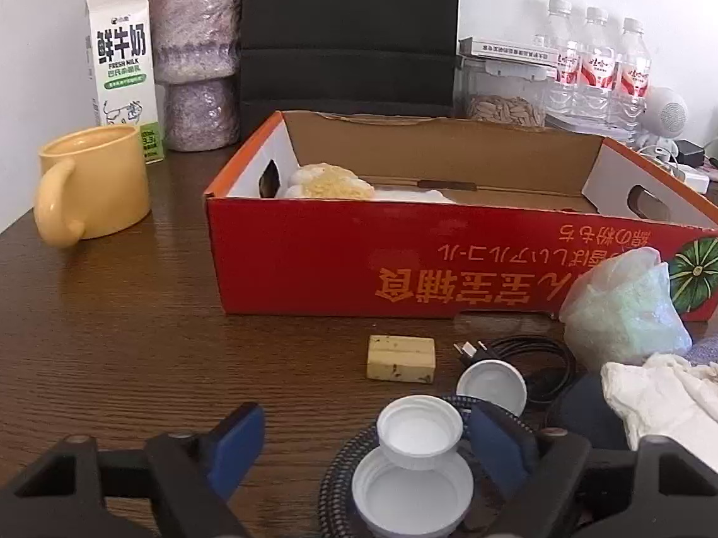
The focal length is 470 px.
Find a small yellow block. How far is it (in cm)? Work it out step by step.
Position in the image: (399, 358)
Edge pixels: (367, 356), (435, 361)
Apparent size = √((435 - 367)² + (361 - 356)²) = 68 px
True size ≈ 3.1 cm
Distance from the camera = focal length · true size / apparent size = 470 · 3.1 / 68 = 21.4 cm
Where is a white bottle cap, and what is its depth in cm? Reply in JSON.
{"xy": [417, 426], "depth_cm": 16.0}
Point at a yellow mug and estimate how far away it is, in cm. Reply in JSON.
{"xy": [91, 191], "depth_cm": 31.6}
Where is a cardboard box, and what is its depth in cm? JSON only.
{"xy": [497, 256], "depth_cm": 23.5}
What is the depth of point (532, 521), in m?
0.065
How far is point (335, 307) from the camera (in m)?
0.255
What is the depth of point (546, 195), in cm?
44.2
